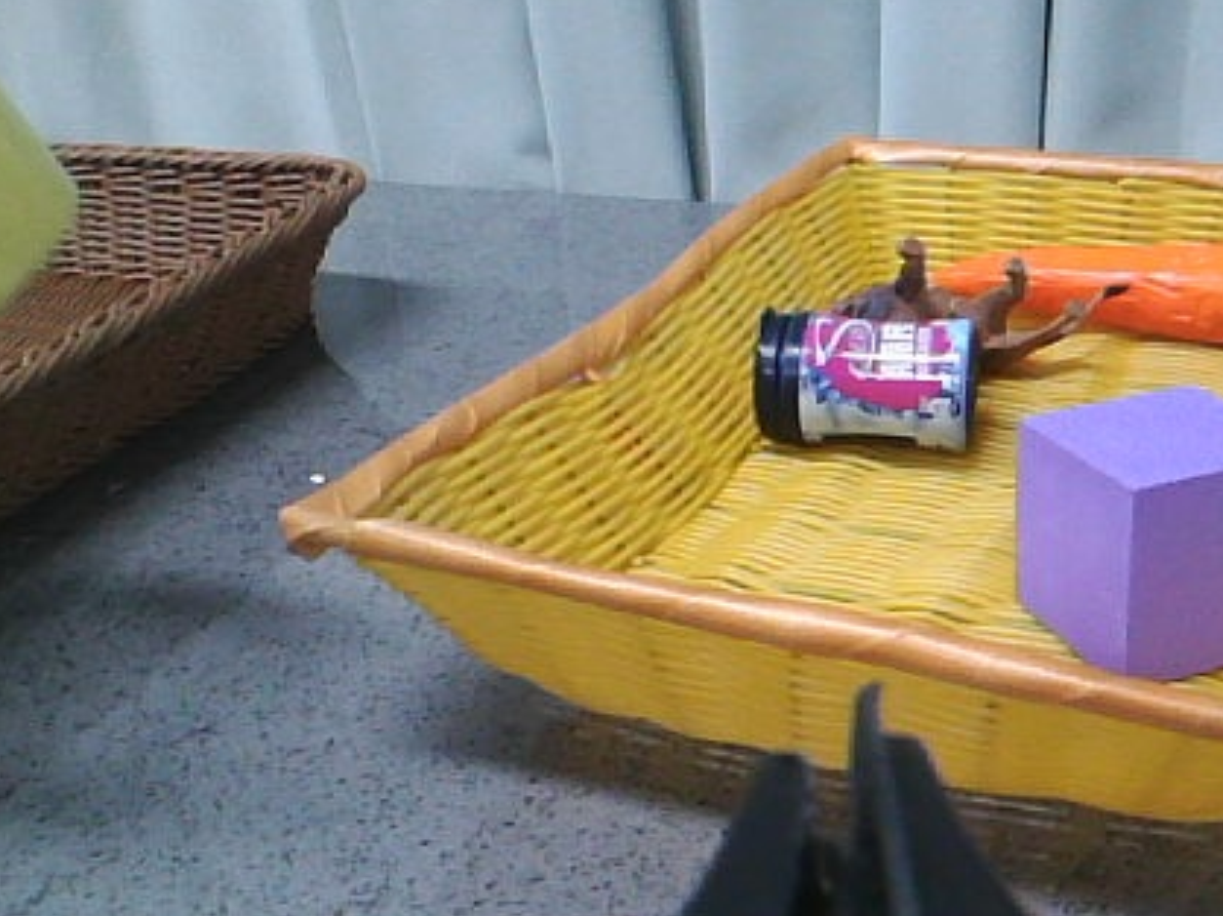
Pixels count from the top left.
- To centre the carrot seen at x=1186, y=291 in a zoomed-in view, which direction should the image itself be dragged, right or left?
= left
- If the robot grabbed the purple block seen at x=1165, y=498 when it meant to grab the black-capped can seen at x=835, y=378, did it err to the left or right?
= right
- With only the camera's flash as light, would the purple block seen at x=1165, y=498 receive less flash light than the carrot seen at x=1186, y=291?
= no
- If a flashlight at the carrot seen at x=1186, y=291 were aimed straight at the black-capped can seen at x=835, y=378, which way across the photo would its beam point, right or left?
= left
